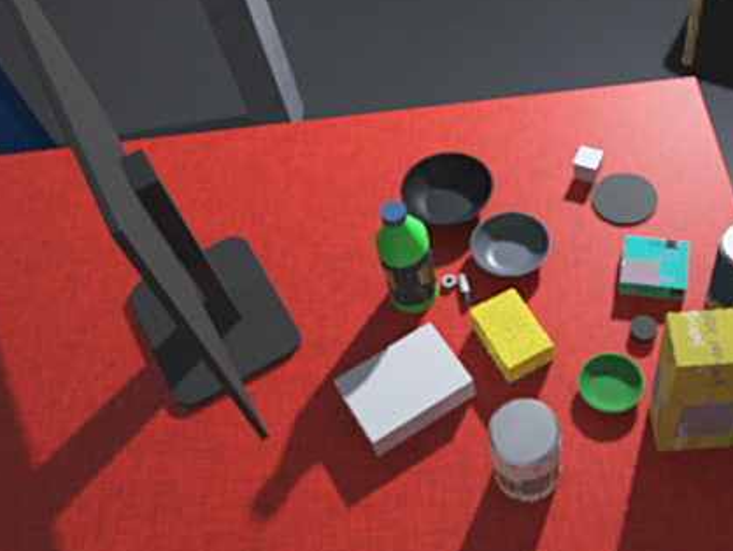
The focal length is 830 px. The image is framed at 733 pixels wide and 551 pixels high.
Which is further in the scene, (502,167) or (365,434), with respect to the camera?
(502,167)

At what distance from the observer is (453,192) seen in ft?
3.814

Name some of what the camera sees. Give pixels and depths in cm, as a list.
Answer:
- bottle (405, 258): 97.2 cm
- box (654, 267): 100.1 cm
- bowl (446, 188): 116.9 cm

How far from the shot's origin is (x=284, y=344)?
41.95 inches

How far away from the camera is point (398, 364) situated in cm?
98.5

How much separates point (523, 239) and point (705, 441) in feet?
1.177

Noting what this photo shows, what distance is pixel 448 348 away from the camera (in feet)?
3.227

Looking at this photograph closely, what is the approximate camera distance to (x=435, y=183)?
3.854ft

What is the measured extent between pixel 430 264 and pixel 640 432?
0.320 metres

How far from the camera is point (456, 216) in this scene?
113.6 cm

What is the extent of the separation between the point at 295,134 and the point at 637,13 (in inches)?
67.32

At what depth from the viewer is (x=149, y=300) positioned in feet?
3.762

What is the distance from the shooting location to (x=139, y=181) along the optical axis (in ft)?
2.916

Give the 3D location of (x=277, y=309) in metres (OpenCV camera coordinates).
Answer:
(-0.111, 0.044, 1.098)

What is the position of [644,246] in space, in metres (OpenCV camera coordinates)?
(0.355, -0.037, 1.021)

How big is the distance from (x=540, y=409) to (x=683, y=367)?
0.529 ft
